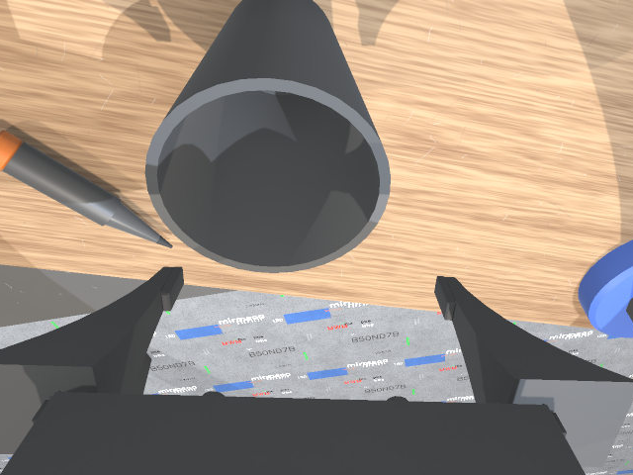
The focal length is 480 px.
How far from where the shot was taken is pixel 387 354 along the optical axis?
163.3 centimetres

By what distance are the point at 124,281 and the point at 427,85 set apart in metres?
0.216

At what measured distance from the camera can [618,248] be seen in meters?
0.295

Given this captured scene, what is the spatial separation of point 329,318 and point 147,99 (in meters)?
1.303

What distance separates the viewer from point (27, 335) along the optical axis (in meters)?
1.493

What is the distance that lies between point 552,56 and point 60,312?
325 mm

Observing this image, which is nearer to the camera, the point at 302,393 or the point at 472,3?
the point at 472,3

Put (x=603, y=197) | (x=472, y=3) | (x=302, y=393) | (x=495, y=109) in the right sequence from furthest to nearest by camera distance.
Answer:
(x=302, y=393), (x=603, y=197), (x=495, y=109), (x=472, y=3)

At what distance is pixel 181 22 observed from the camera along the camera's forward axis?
19.7cm

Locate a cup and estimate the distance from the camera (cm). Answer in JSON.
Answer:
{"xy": [270, 146], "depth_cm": 19.1}

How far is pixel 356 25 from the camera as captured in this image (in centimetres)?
19.9

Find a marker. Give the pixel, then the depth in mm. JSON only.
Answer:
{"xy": [65, 186], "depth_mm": 234}

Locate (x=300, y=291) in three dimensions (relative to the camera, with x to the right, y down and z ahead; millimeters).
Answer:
(-11, 36, 316)

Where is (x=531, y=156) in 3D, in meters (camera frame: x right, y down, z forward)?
(0.112, -0.042, 0.247)

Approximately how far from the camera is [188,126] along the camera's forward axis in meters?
0.152

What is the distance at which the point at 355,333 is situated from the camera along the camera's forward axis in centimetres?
154.2

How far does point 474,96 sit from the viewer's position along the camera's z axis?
0.222m

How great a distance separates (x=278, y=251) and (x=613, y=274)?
0.781 feet

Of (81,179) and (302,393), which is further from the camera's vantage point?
(302,393)
